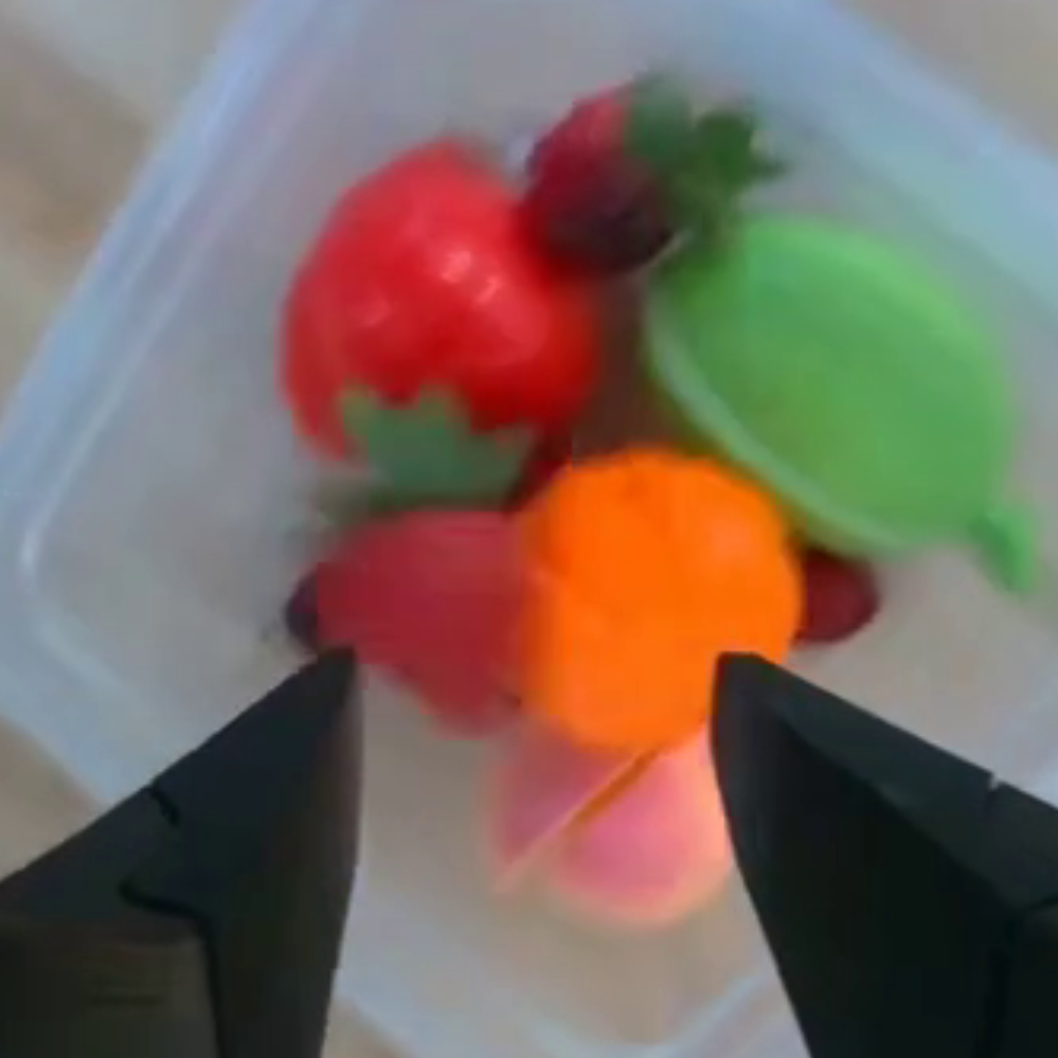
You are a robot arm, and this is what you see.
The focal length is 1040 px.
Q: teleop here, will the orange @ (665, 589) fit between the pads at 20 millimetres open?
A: nope
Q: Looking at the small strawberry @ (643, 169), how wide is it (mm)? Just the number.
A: 38
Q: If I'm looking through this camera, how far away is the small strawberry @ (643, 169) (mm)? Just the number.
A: 163
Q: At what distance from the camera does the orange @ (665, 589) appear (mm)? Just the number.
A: 160
